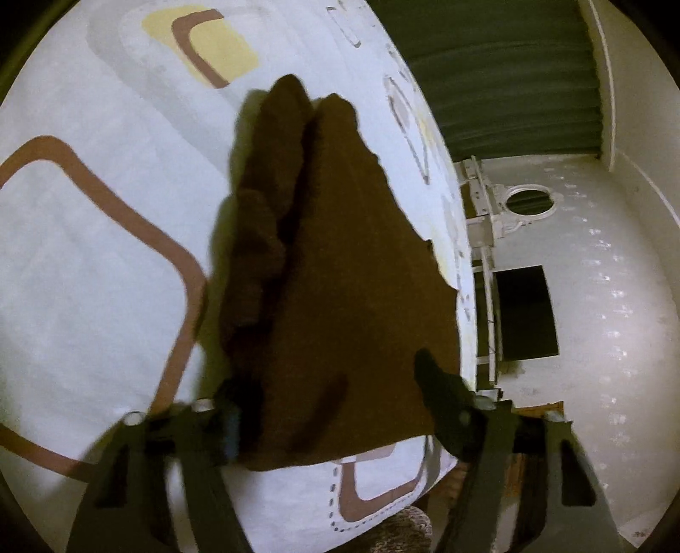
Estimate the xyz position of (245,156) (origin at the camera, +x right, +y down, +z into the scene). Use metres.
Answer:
(-0.048, -0.064, 0.111)

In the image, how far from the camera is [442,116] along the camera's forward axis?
86.33 inches

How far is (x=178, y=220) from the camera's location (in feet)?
0.26

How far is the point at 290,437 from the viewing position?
9.5 centimetres

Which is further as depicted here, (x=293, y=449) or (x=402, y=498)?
(x=402, y=498)

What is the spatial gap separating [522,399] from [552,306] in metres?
0.77

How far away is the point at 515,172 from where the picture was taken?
98.28 inches

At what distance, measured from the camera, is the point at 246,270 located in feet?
0.32

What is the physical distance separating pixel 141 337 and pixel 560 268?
2730 mm

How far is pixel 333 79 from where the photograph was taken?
0.687 ft

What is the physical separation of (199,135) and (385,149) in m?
0.27

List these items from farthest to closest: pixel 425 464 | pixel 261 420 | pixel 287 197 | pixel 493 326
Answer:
pixel 493 326, pixel 425 464, pixel 287 197, pixel 261 420

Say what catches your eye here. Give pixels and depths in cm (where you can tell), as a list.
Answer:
- bed (85, 263)
- dark green curtain (501, 81)
- black rectangular screen (527, 312): 166.1 cm
- round mirror (529, 202)

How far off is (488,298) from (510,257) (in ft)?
2.23

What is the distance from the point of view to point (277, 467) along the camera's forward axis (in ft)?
0.29

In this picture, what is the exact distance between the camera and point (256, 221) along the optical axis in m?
0.10

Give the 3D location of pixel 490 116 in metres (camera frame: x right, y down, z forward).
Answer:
(1.599, -1.836, 2.041)

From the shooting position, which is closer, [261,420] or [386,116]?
[261,420]
